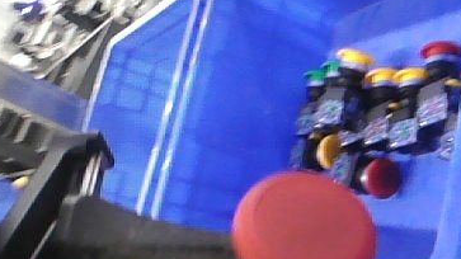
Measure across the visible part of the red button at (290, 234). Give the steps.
Physical size ≈ 3.8 cm
Edges: (233, 234), (375, 234)
Size in the image = 375 − 233 = 142 px
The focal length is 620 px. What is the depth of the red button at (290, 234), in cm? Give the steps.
Depth = focal length × physical size ÷ size in the image = 620 × 3.8 ÷ 142 = 16.6 cm
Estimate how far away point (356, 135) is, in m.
0.617
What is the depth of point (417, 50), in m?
0.621
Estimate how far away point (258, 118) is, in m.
0.699
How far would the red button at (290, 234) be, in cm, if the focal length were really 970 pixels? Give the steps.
Depth = focal length × physical size ÷ size in the image = 970 × 3.8 ÷ 142 = 26.0 cm
